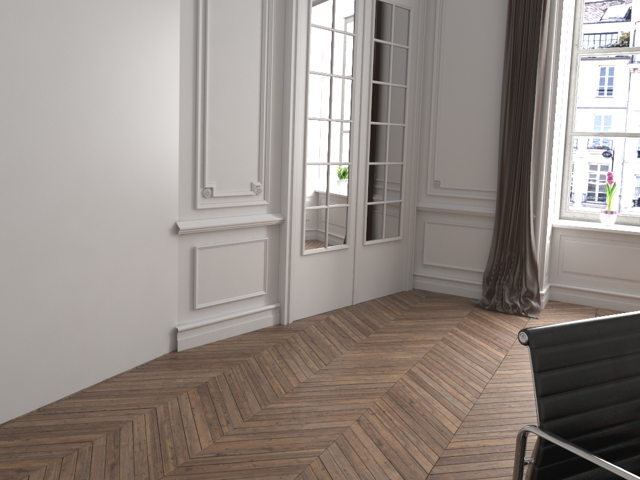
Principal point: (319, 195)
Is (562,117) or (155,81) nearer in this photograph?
(155,81)

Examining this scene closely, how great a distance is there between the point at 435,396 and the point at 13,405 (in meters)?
2.08

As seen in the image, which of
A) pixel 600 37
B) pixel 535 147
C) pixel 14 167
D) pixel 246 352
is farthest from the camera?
pixel 600 37

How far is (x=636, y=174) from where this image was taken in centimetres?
732

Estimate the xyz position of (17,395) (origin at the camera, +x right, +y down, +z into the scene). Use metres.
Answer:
(-1.42, 0.94, 2.59)

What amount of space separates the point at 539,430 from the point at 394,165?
3.72 metres

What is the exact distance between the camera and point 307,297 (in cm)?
420

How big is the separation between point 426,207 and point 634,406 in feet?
12.3

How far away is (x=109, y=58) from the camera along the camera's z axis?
9.47ft

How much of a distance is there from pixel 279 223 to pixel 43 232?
167 centimetres

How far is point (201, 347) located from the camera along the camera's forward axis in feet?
11.6

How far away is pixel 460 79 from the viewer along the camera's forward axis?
4858 mm

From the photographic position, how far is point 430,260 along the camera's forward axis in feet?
16.7

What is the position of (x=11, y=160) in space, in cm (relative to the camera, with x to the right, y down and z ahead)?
(-138, -15, 248)

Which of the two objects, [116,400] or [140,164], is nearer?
[116,400]

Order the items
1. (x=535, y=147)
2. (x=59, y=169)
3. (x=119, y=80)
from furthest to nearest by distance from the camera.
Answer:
(x=535, y=147) → (x=119, y=80) → (x=59, y=169)

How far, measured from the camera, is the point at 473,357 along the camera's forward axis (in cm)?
353

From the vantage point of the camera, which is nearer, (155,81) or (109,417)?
(109,417)

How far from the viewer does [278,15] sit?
12.5 ft

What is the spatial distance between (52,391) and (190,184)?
1.37m

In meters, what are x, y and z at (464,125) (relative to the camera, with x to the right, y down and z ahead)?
(1.28, -0.62, 4.87)

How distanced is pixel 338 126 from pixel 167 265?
66.8 inches

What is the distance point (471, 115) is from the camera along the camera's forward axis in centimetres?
483
